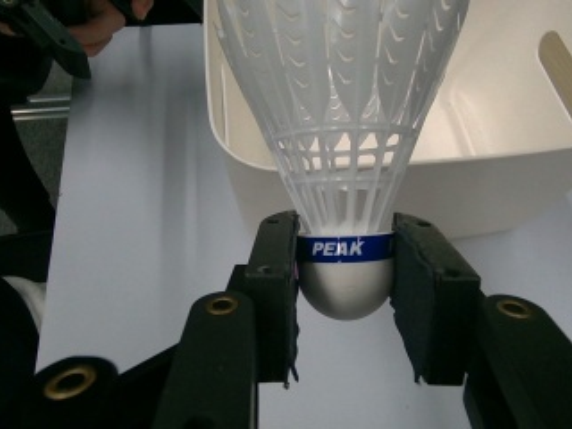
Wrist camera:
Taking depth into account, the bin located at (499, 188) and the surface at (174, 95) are 31 centimeters apart.
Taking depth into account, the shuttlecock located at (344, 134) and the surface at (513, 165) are 16 centimeters apart.
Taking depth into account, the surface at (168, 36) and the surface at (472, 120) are 33 centimeters apart.
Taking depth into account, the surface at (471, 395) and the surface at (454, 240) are 28 centimeters apart.
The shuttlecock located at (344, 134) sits 8 centimeters from the camera.
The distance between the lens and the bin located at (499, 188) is 23 centimeters.
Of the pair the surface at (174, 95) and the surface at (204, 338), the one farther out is the surface at (174, 95).
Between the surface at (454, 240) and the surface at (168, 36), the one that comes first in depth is the surface at (454, 240).
